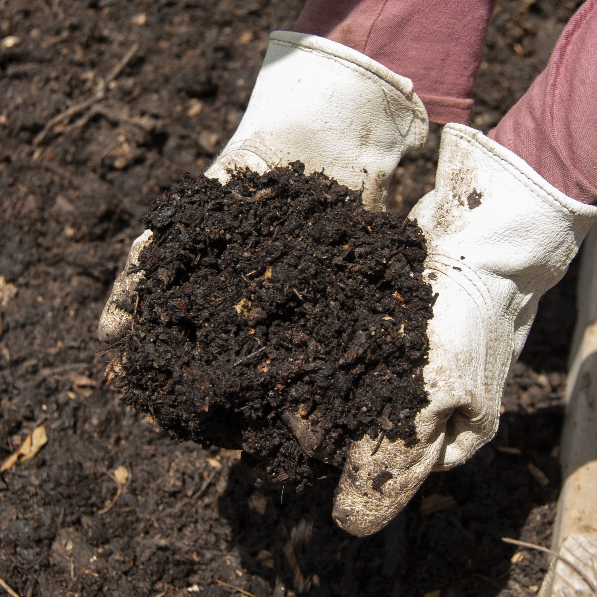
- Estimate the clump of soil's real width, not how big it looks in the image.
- 15.1 centimetres.
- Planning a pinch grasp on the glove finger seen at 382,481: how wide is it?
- 3.8 centimetres.
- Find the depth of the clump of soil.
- 31.5 centimetres.
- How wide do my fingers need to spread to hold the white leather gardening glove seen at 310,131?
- 9.7 centimetres.
